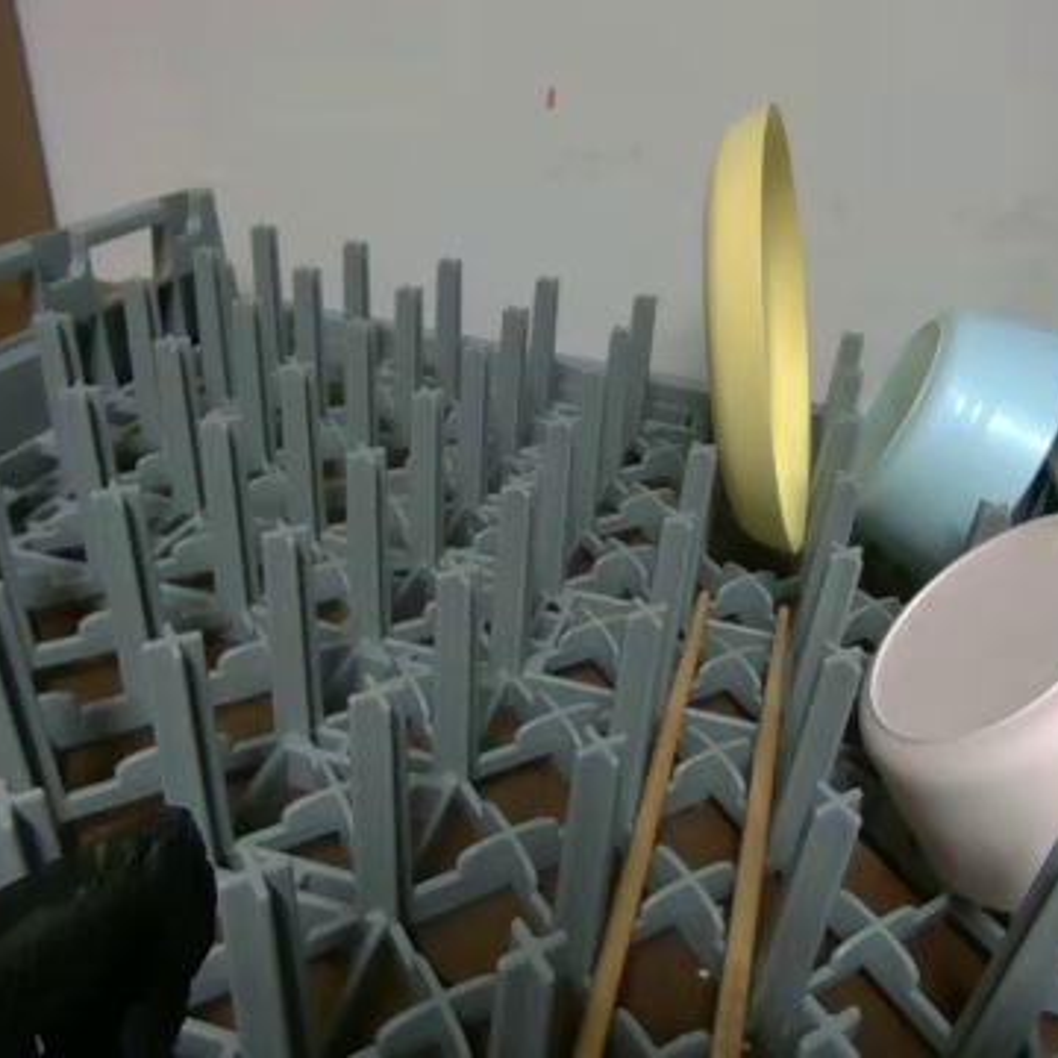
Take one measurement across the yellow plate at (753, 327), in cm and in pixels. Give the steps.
Real size ~ 16.1 cm
Edges: (752, 110), (763, 545)
Size in pixels = sqrt((763 - 752)**2 + (545 - 110)**2) = 435 px
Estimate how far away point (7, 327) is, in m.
0.423
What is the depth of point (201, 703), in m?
0.235
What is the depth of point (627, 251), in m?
0.582
